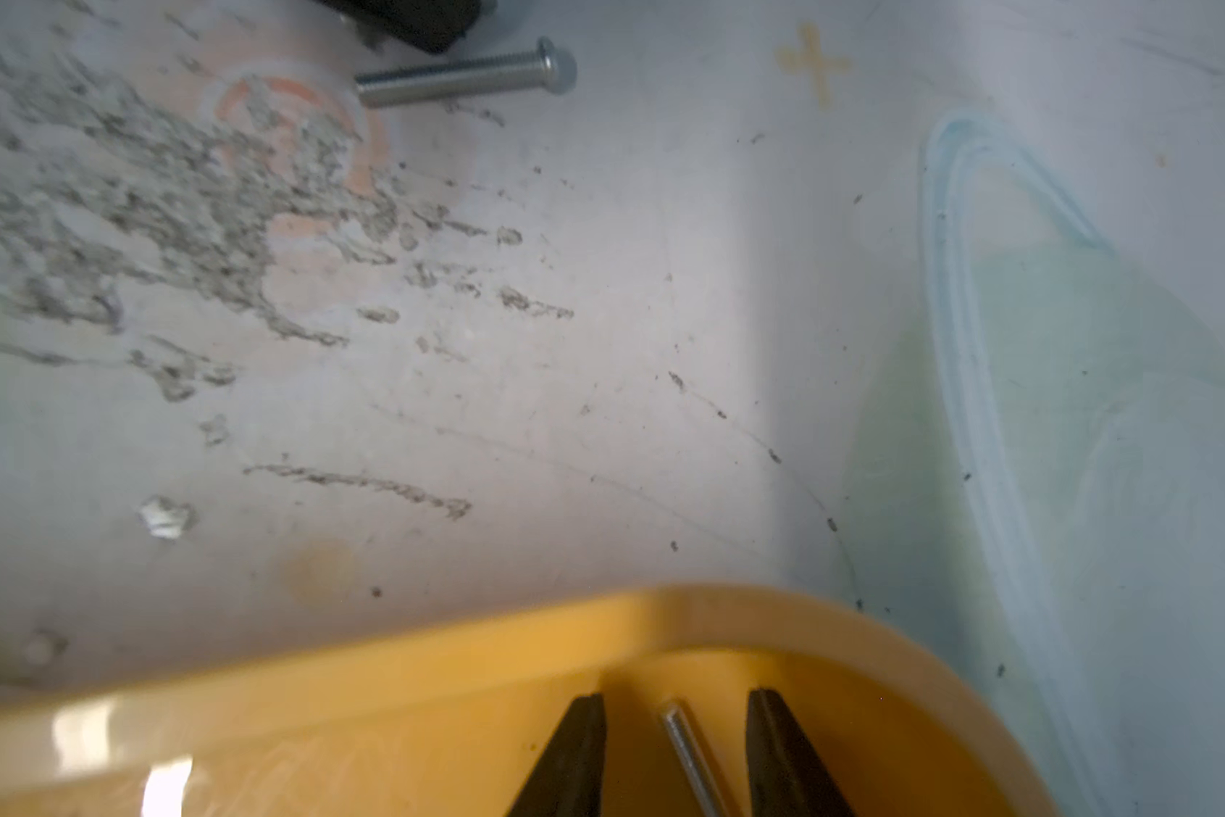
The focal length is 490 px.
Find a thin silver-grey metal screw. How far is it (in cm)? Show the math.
Position in the image: (523, 68)
Endpoints: (355, 82), (556, 63)
Apparent span = sqrt((556 - 355)^2 + (82 - 63)^2) = 202 px
Real span ≈ 4.6 cm
Depth = focal length * real span / apparent span = 490 * 4.6 / 202 = 11.2 cm
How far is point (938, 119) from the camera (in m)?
0.157
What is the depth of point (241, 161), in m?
0.101
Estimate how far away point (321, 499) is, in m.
0.098
